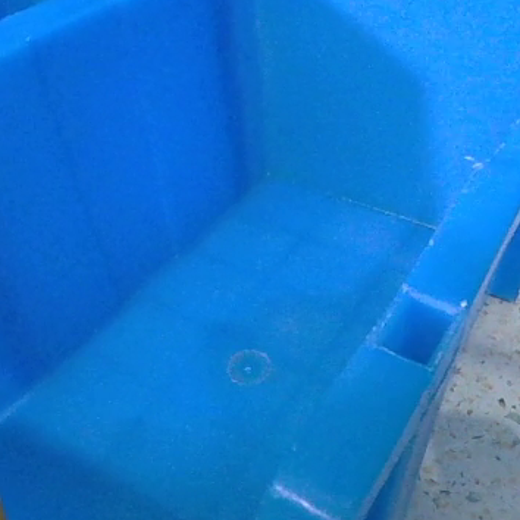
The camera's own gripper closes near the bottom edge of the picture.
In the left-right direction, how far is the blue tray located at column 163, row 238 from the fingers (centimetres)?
left: 5.1
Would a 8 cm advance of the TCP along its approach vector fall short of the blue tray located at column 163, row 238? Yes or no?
Yes.
